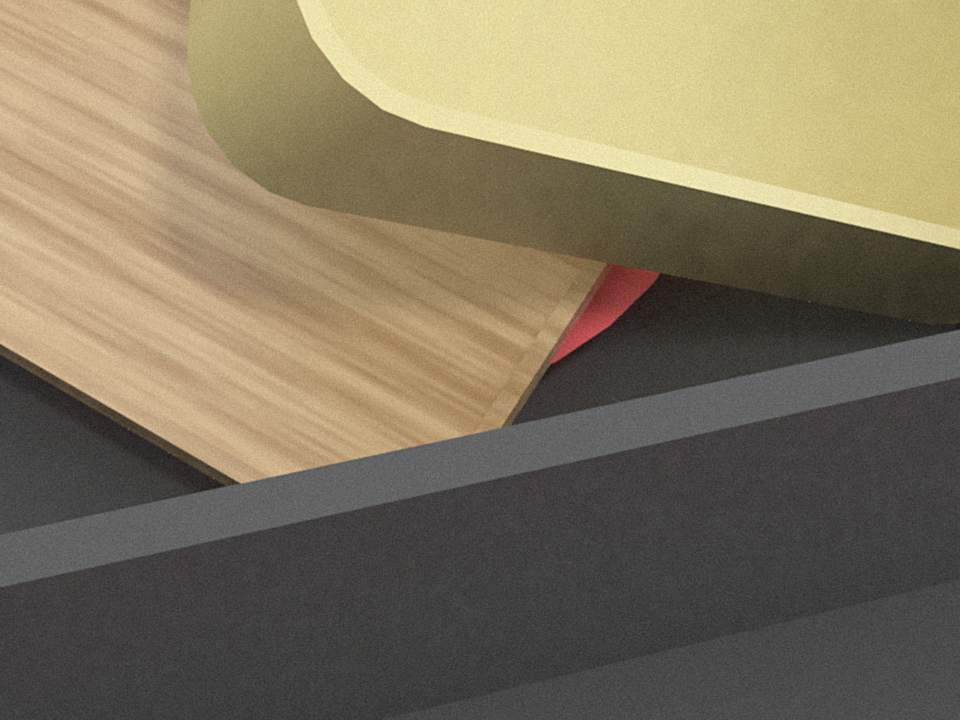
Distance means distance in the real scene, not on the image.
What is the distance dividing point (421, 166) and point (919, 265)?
0.537 ft

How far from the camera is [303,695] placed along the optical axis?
397 mm

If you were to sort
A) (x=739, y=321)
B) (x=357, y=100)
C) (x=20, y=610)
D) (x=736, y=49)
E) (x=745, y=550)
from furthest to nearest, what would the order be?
(x=739, y=321) > (x=736, y=49) > (x=745, y=550) > (x=357, y=100) > (x=20, y=610)

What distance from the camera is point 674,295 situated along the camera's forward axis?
51.1 centimetres

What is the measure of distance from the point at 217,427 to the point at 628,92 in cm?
16.2

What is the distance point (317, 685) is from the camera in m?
0.392

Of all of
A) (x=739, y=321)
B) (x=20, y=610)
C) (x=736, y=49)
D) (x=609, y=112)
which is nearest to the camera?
(x=20, y=610)

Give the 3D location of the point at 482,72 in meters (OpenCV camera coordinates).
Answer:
(0.001, -0.082, 0.419)

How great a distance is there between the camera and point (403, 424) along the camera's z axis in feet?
1.475

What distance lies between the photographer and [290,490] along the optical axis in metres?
0.291

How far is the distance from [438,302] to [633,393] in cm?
7.5

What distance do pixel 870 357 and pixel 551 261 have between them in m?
0.180

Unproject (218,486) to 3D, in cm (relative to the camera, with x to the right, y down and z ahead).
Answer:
(-8.4, 4.1, 47.0)

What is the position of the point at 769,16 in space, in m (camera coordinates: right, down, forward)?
(0.095, -0.113, 0.483)

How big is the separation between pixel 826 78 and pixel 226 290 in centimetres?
21.1

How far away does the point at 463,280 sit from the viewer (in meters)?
0.474

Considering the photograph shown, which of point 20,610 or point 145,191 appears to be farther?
point 145,191

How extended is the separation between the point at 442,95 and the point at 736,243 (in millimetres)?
93

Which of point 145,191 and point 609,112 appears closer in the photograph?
point 609,112

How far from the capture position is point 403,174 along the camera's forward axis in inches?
14.22

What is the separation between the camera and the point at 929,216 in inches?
19.85

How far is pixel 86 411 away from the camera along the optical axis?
0.481 meters
